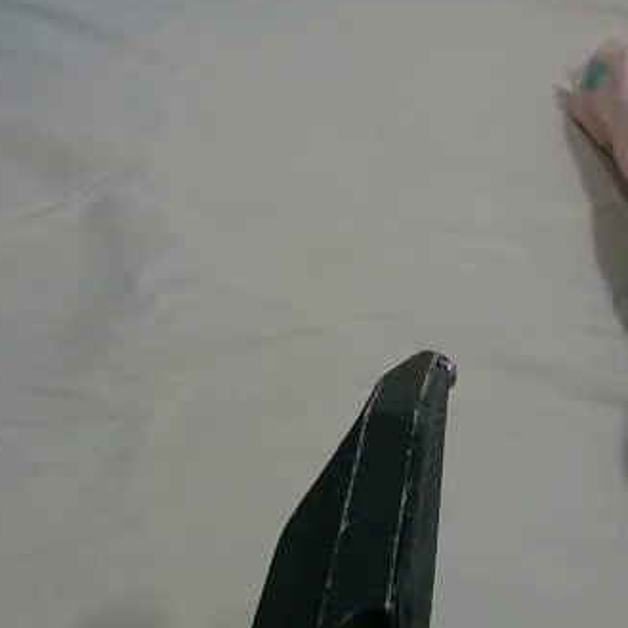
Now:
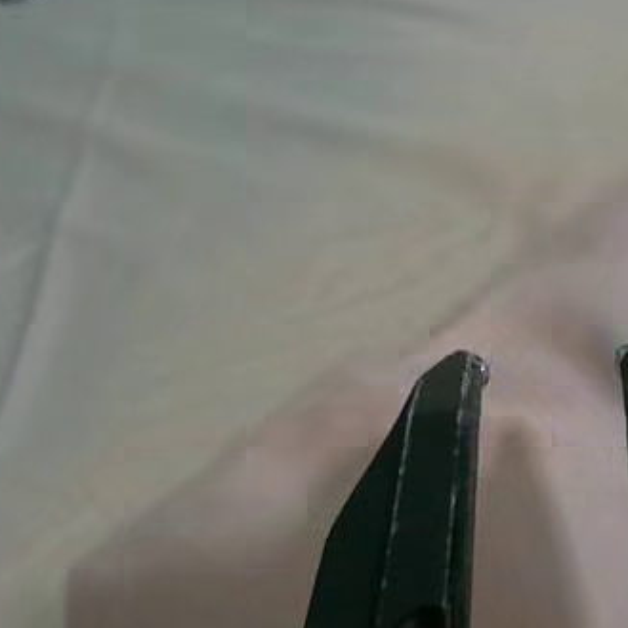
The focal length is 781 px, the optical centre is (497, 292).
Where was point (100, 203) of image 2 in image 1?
out of view
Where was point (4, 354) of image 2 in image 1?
out of view
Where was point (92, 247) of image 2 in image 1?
out of view
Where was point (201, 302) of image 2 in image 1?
out of view
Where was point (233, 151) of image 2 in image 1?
out of view
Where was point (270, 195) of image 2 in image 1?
out of view
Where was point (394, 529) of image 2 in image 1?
on the gripper
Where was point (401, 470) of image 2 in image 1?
on the gripper
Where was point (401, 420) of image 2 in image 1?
on the gripper
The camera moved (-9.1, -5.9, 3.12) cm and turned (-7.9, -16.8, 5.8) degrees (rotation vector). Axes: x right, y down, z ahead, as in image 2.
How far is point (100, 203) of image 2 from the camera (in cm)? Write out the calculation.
Same point in image 1: out of view, so can't triangulate
Depth ≈ 40.1 cm
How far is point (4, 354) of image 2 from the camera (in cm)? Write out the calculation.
Same point in image 1: out of view, so can't triangulate
Depth ≈ 33.5 cm
